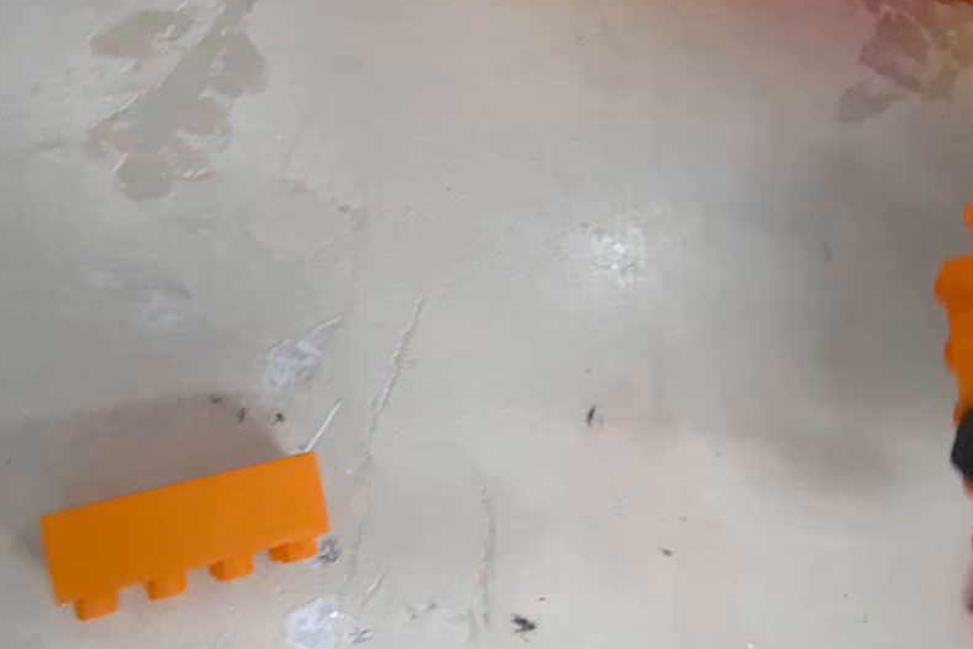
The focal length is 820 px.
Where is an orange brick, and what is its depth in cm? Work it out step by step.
Pixel: (219, 522)
Opposite edges: (51, 571), (324, 505)
Span in pixels = √((324 - 51)² + (571 - 505)²) = 281 px
True span ≈ 6.1 cm
Distance from the camera = focal length · true span / span in pixels = 820 · 6.1 / 281 = 17.8 cm
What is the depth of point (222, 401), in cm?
22.5
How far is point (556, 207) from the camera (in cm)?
26.7
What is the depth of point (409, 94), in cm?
25.6
